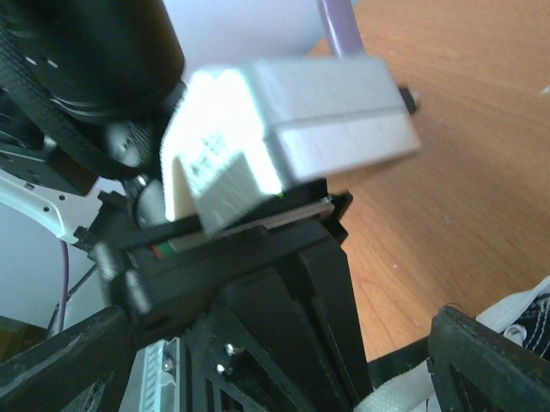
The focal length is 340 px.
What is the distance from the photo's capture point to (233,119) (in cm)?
6.2

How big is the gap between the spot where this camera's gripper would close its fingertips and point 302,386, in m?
0.019

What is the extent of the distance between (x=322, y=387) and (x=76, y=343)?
0.067m

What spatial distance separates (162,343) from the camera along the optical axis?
1.355ft

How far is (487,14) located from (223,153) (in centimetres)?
38.9

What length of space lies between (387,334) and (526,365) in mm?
181

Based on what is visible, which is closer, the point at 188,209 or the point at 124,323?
the point at 124,323

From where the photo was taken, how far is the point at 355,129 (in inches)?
2.45

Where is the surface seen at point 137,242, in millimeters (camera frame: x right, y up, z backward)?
(-41, -11, -100)

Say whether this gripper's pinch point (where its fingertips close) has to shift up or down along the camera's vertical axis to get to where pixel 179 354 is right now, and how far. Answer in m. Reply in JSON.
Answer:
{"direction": "down", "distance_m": 0.135}

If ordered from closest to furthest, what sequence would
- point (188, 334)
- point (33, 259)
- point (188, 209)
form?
point (188, 209) → point (188, 334) → point (33, 259)

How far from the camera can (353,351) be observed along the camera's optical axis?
4.22 inches

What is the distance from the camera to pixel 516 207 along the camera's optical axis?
8.43 inches

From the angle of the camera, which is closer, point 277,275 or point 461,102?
point 277,275

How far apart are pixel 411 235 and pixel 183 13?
1.783ft

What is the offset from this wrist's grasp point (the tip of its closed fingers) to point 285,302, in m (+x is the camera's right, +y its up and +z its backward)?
(0.002, 0.004, -0.006)

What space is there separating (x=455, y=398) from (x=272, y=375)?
48mm

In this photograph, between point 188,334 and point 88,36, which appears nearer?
point 88,36

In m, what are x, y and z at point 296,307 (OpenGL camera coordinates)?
(0.006, -0.031, -0.102)

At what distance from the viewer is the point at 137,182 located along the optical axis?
0.141m

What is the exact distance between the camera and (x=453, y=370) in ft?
0.265

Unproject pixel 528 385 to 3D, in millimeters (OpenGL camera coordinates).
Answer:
(43, -31, -57)

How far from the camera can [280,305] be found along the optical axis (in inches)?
3.96

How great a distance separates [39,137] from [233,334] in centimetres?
14.7

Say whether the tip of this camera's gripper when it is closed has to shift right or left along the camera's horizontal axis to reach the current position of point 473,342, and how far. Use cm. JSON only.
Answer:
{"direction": "right", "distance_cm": 4.1}

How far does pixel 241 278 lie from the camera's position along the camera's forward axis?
10.2cm

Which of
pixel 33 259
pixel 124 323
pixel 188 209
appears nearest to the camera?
pixel 124 323
